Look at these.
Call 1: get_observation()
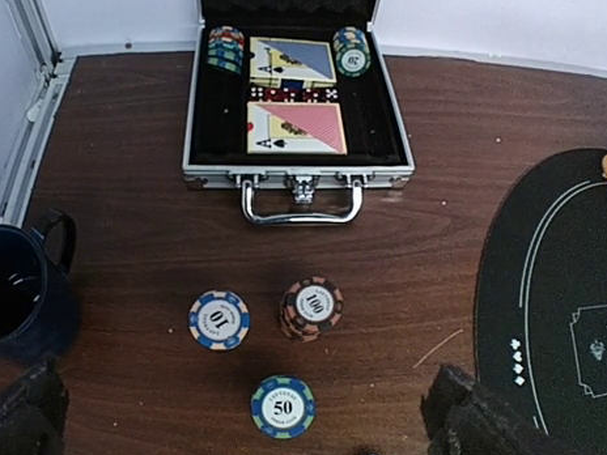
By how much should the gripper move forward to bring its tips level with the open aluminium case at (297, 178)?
0.274 meters
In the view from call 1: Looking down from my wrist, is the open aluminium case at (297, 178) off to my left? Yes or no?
No
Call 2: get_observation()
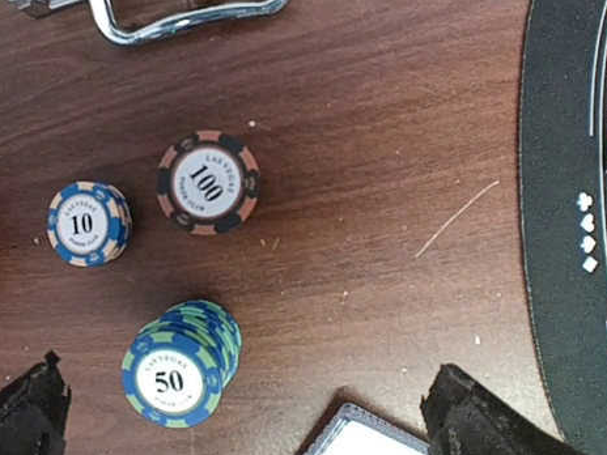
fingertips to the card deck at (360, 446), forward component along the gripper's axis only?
0.037 meters
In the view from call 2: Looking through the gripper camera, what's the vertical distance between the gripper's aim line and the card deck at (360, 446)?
0.095 meters down
